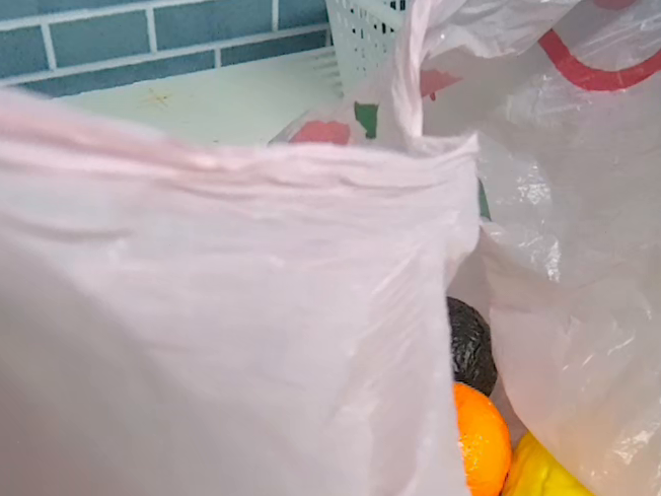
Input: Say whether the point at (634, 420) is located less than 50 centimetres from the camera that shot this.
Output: Yes
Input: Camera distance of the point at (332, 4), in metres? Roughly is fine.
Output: 0.59 metres
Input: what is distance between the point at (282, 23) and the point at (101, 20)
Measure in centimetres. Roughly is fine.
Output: 18 centimetres
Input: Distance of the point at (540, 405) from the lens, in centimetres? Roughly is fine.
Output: 27 centimetres
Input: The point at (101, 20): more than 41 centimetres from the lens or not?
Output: Yes
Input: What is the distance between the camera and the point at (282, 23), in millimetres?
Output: 745 millimetres
